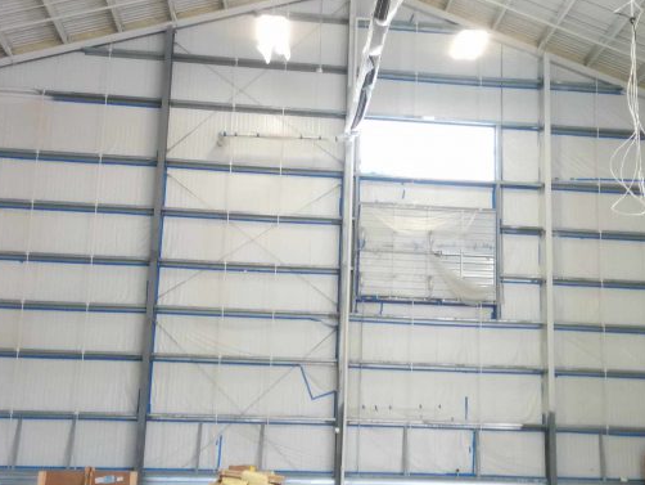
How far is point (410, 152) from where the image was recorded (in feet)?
64.2

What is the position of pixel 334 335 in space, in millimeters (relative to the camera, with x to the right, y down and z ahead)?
(271, 2012, 18567)

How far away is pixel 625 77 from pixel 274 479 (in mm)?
12479

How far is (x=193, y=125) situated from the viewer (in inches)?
761

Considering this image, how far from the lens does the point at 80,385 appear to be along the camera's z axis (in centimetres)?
1812

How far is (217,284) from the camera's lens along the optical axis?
18.7 meters

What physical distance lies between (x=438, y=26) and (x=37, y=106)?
934cm

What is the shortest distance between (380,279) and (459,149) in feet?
11.9

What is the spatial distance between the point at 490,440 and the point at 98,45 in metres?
12.3

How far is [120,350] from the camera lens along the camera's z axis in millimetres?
18283

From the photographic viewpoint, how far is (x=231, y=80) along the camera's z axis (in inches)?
775

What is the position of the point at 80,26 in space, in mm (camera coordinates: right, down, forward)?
(-5252, -4693, 19005)

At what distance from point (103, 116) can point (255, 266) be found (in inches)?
188

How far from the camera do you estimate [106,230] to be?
61.7ft

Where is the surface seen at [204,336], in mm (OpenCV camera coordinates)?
(-2509, 2012, 18465)

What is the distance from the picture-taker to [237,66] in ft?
64.8

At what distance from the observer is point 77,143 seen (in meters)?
19.1

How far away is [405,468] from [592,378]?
4.63 meters
